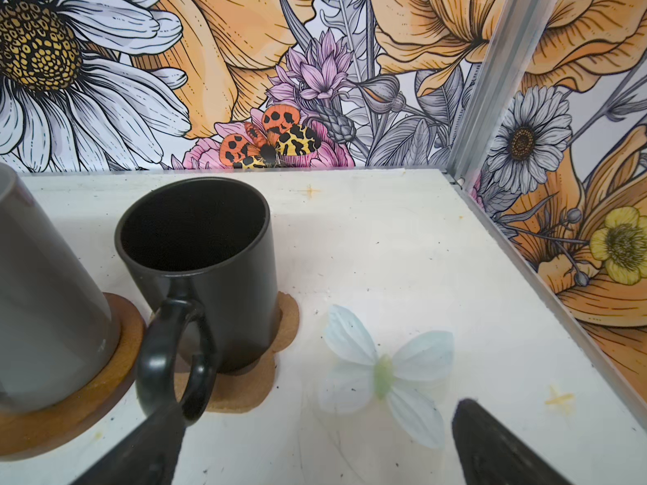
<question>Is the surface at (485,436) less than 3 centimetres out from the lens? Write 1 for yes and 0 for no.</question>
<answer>0</answer>
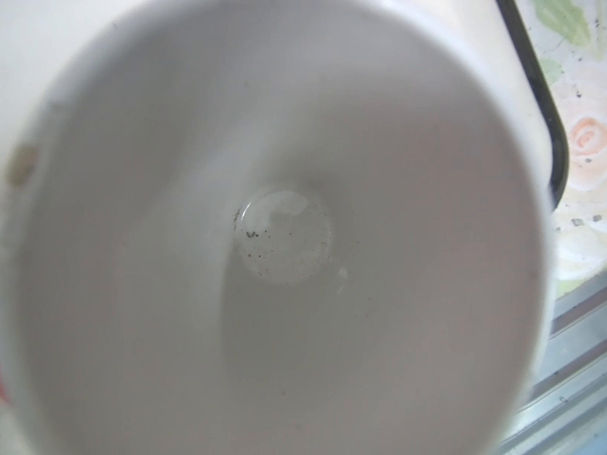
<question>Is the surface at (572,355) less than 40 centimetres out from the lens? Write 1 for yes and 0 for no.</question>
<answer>1</answer>
